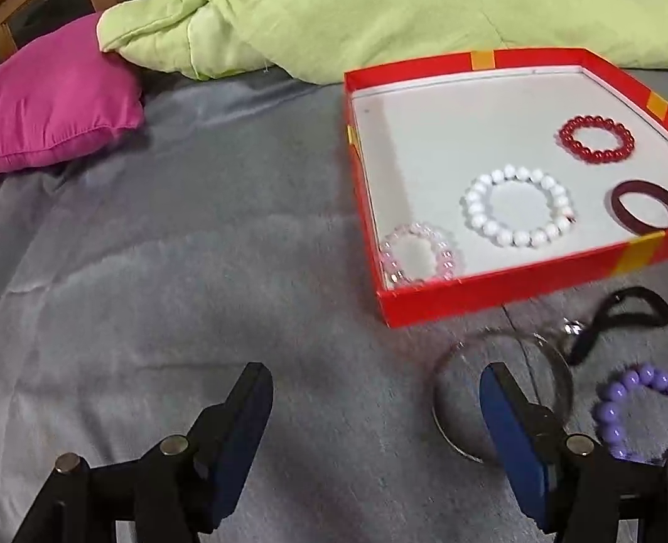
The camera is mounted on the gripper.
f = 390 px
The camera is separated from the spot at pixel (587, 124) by 240 mm.
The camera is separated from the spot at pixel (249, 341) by 199 mm.
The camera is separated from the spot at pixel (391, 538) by 123 mm.
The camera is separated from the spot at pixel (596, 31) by 302 mm.
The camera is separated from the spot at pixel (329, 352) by 184 mm.
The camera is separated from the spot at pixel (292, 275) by 223 mm.
